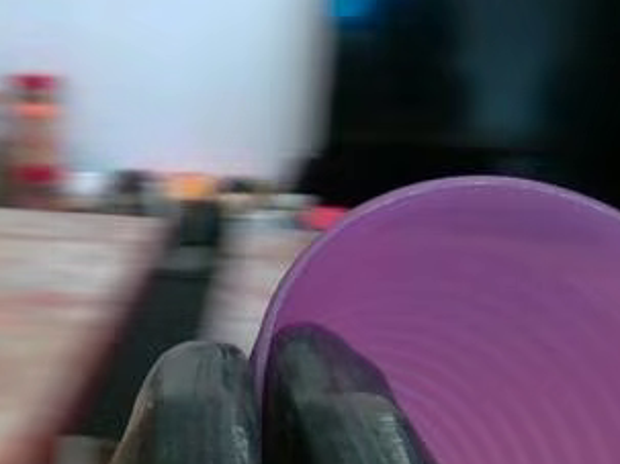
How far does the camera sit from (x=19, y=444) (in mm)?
428

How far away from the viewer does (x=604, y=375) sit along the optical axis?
0.128 metres

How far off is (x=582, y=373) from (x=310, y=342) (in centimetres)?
5.8

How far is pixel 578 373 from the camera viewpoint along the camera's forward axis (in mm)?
130

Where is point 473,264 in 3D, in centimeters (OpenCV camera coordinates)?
(2.3, 0.5, 12.5)

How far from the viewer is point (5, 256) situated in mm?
827

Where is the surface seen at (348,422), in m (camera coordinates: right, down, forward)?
(0.003, 0.016, 0.070)

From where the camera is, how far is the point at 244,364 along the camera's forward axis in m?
0.084

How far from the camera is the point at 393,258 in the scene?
0.121 m

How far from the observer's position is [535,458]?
133 mm

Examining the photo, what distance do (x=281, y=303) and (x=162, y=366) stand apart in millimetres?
23

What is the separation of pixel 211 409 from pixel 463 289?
66 mm

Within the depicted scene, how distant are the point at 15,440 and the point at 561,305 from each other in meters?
0.377

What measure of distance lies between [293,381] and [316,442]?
0.012 meters

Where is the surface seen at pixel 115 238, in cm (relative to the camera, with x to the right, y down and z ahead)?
(-21.9, 0.7, 91.2)

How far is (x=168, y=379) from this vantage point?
0.077m

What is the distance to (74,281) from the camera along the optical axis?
77.8cm
